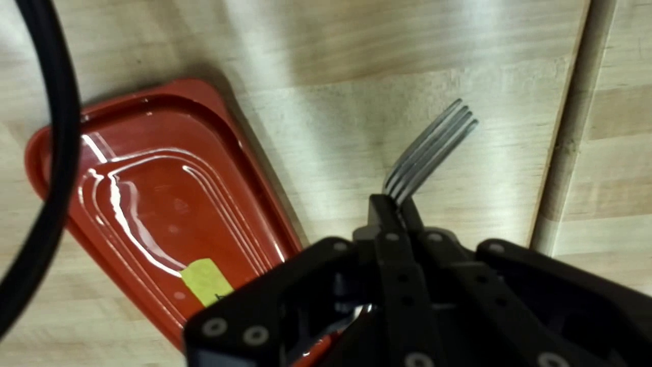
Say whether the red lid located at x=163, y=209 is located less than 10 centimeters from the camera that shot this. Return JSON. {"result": false}
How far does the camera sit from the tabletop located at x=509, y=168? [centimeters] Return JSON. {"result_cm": 20.0}
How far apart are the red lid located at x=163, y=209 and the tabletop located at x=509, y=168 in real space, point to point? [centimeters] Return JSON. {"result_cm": 18.2}
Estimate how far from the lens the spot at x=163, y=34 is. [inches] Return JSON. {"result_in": 6.3}
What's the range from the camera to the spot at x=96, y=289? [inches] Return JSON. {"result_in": 9.9}
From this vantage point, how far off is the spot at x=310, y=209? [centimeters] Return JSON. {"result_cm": 21.4}
